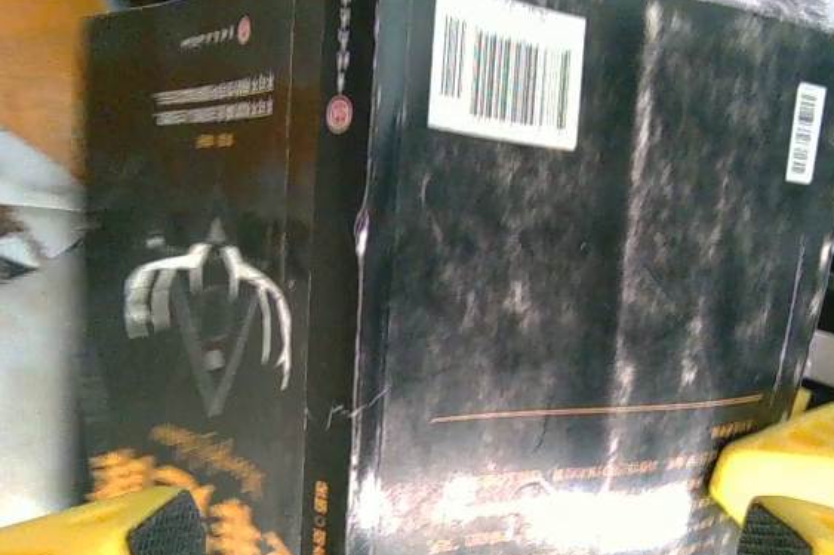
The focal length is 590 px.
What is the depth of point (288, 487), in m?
0.133
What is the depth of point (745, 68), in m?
0.150
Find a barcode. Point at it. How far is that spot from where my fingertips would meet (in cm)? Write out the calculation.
Where the fingertips would meet: pixel (469, 520), depth ≈ 9.4 cm
Barcode: pixel (811, 96), depth ≈ 15.9 cm
Ahead = object depth - fingertip depth = 15.9 - 9.4 = 6.5 cm
Right of the fingertips ≈ 9.5 cm
Down from the fingertips ≈ -9.2 cm
Distance = √(ahead² + right² + down²) = √(6.5² + 9.5² + (-9.2)²) = 14.7 cm
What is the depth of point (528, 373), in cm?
13.5
